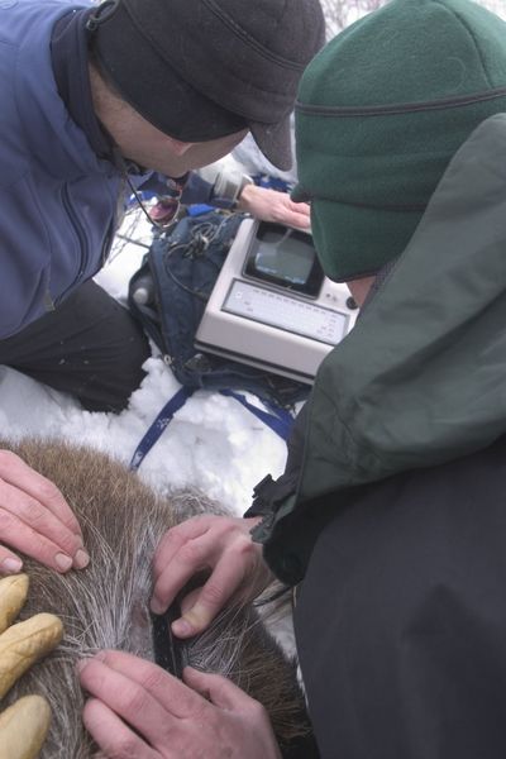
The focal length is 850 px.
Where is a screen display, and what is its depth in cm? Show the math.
Location: (285, 259)
Edge pixels: (254, 239), (321, 282)
Size in pixels = √((321 − 254)² + (282 − 239)²) = 80 px
Actual size ≈ 12.2 cm
Depth = focal length × actual size ÷ size in pixels = 850 × 12.2 ÷ 80 = 129.6 cm
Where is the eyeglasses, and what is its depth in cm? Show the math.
Location: (163, 203)
Edge pixels: (148, 218), (185, 176)
Size in pixels = √((185 − 148)² + (218 − 176)²) = 56 px
Actual size ≈ 8.9 cm
Depth = focal length × actual size ÷ size in pixels = 850 × 8.9 ÷ 56 = 135.1 cm
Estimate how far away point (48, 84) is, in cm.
89.1
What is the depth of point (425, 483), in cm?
64.7
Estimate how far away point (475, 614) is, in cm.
60.3
